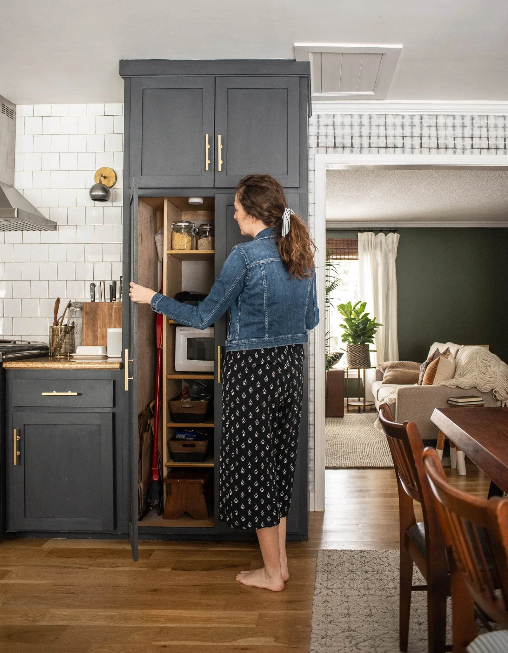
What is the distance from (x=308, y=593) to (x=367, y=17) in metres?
2.45

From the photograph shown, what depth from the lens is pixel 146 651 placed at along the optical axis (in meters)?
1.79

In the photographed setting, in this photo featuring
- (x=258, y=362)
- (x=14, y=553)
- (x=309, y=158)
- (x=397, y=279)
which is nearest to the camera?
(x=258, y=362)

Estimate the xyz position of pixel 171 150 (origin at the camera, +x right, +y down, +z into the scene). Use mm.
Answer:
(-408, -870, 2660)

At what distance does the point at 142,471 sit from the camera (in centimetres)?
273

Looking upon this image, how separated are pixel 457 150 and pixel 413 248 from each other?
4.59 metres

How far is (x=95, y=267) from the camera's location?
10.7 ft

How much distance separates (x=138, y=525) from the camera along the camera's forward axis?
2.66m

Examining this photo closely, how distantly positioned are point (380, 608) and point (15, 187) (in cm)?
300

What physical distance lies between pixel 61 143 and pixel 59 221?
18.5 inches

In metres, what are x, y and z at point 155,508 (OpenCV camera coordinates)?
(-0.51, 0.95, 2.81)

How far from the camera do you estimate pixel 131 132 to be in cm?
266

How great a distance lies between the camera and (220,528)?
105 inches

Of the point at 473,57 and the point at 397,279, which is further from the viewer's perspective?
the point at 397,279

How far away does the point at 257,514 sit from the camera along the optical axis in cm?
213

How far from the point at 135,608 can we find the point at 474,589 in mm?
1489

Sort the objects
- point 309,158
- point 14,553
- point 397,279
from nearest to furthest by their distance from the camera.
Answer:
point 14,553 → point 309,158 → point 397,279

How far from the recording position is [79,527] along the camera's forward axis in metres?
2.68

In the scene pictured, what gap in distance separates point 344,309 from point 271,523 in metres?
5.59

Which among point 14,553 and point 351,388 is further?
point 351,388

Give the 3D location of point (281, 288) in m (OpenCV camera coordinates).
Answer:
(0.11, -0.15, 2.11)

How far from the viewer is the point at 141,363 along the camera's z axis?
2.78m

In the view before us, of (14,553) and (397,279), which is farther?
(397,279)
